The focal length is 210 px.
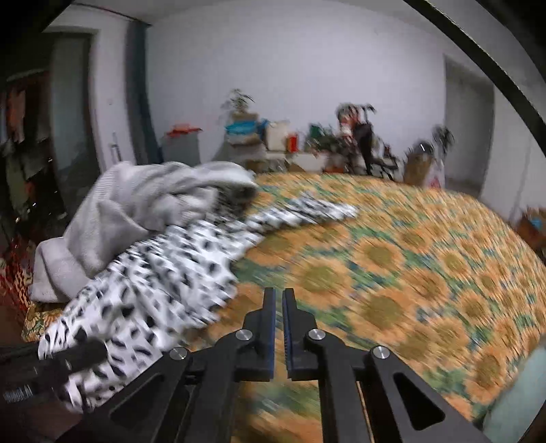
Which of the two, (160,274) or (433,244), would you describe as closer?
(160,274)

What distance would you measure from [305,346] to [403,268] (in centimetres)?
22.4

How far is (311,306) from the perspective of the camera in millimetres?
198

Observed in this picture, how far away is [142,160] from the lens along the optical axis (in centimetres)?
233.1

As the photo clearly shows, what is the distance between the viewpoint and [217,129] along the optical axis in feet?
7.58

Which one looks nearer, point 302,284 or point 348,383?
point 348,383

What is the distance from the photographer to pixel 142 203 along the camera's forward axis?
225 millimetres

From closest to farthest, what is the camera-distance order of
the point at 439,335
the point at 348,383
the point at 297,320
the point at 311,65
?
the point at 348,383 → the point at 297,320 → the point at 439,335 → the point at 311,65

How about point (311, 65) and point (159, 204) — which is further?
point (311, 65)

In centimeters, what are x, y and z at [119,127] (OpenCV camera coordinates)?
(-192.2, -136.6, 182.1)

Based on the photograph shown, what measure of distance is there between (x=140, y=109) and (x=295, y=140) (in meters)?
2.17

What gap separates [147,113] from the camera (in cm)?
212.6

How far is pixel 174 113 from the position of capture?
7.248 feet

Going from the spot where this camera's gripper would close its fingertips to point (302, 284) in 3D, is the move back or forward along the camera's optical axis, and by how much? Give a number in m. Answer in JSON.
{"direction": "forward", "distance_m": 0.094}

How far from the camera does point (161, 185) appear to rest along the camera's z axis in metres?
0.24

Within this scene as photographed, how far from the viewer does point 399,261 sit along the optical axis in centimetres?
24.9

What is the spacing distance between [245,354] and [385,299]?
0.601 ft

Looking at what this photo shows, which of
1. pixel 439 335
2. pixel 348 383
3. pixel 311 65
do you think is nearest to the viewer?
pixel 348 383

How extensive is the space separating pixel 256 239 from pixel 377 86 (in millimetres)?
2814

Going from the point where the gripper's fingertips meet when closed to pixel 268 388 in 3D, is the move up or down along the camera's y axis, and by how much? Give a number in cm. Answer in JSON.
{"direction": "down", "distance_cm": 8.2}

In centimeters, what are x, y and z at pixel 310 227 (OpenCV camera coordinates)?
(5.4, -1.3, 31.5)

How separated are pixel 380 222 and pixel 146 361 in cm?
38.1

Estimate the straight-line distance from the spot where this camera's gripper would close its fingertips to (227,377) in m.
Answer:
0.07

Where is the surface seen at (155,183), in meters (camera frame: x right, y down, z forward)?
(-0.160, -0.071, 0.244)

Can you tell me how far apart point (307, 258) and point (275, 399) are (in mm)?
173

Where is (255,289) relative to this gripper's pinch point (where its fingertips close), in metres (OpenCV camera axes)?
(-0.020, 0.019, 0.086)

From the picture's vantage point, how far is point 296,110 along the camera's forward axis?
2.13 metres
